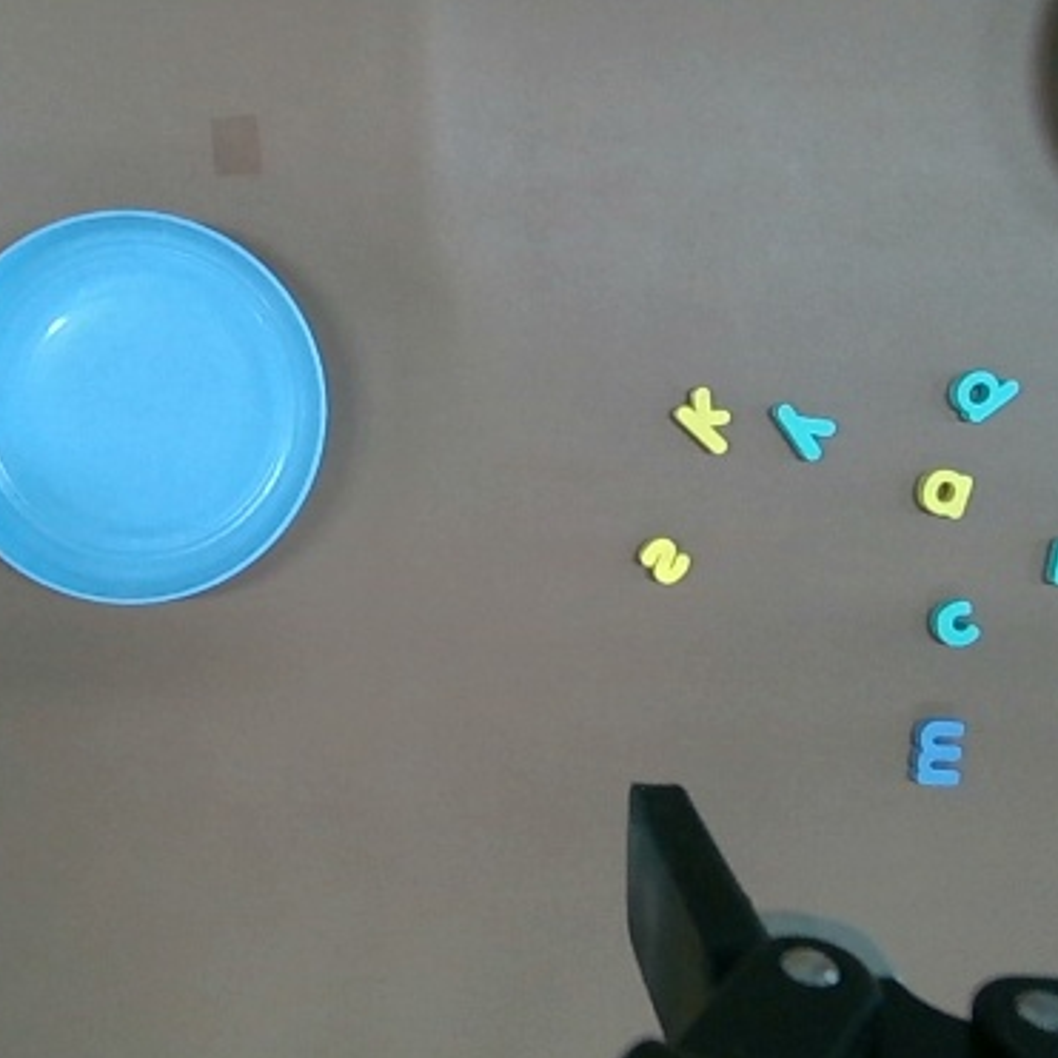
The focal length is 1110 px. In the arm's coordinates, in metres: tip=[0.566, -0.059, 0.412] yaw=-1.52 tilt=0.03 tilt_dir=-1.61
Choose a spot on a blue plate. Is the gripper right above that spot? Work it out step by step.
Blue plate: at (129, 409)
Spot straight below the gripper: (337, 439)
Error right in the picture ≈ -0.106 m
Error up in the picture ≈ 0.018 m
Picture right, in the arm's axes = (cos(yaw), sin(yaw)) = (cos(-1.52), sin(-1.52)) = (0.051, -0.999)
Picture up, in the arm's axes = (-sin(yaw), cos(yaw)) = (0.999, 0.051)
Move = error right * picture right + error up * picture up = -0.106 * (0.051, -0.999) + 0.018 * (0.999, 0.051) = (0.013, 0.107) m
Goal = tip + move = (0.566, -0.059) + (0.013, 0.107) = (0.579, 0.048) m
Length of the move = sqrt(0.013^2 + 0.107^2) = 0.108 m
Lined up (within 0.02 m)? 0.108 >= 0.02, so no
